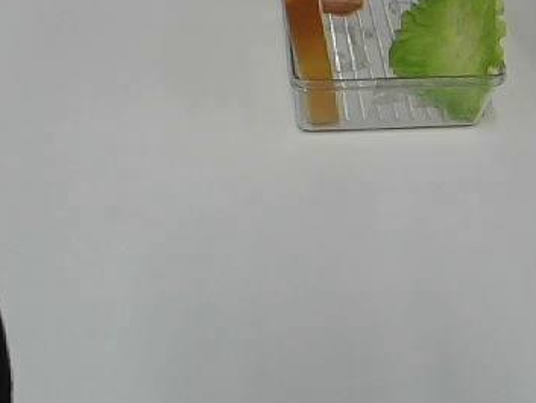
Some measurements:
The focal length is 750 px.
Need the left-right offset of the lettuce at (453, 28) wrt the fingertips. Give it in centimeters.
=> Just about 10.4 centimeters right.
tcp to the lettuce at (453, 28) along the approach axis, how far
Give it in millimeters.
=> 402 millimeters more.
